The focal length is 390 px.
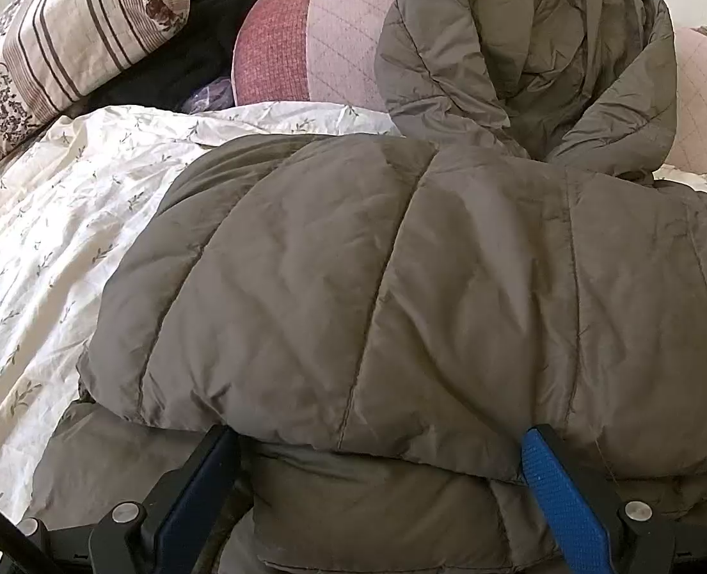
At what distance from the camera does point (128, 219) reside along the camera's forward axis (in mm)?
303

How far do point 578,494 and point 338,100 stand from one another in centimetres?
39.1

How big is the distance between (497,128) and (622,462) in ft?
0.84

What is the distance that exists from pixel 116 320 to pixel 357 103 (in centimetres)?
32.1

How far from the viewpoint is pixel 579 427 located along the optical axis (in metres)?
0.09

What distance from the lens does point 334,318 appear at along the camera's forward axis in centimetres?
10.8

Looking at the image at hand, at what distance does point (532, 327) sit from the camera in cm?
10.9

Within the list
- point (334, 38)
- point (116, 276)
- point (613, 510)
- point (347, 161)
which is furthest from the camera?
point (334, 38)

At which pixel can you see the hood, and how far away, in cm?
(532, 41), 26.8 cm

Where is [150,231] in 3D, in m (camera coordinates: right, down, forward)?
(-0.094, -0.027, 0.164)

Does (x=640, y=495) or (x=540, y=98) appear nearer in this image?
(x=640, y=495)

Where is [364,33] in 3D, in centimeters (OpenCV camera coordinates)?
(0.6, -25.7, 33.9)

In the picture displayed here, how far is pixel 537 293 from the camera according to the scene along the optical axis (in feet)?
0.39

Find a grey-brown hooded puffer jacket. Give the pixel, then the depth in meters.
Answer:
(449, 304), 0.116 meters

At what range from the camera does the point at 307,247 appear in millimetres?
133

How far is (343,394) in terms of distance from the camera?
99 millimetres

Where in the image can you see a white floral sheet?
(1,291)

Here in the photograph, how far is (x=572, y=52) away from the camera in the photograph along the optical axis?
0.27 m

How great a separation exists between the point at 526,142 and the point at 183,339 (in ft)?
1.03

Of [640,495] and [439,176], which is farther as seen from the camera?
[439,176]
